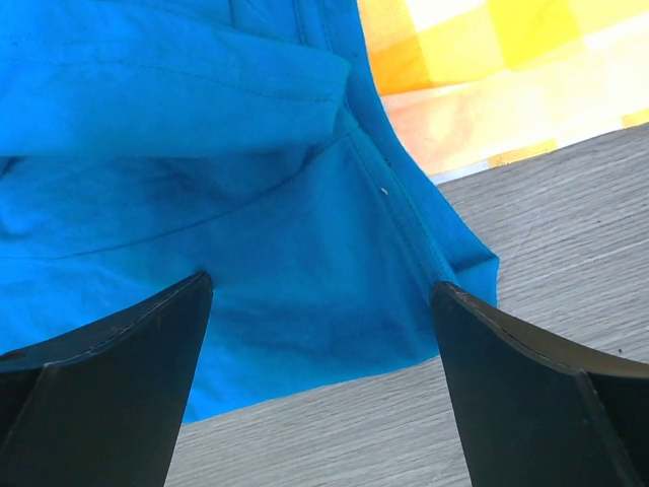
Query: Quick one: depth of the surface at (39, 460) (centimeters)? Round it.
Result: 7 centimeters
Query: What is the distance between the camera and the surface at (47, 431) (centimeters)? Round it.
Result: 6 centimeters
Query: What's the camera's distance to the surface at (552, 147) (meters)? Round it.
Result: 0.15 meters
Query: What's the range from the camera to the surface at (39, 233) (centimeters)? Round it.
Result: 15 centimeters
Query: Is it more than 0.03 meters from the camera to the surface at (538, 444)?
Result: yes
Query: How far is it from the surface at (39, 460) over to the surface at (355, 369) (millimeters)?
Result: 116 millimeters
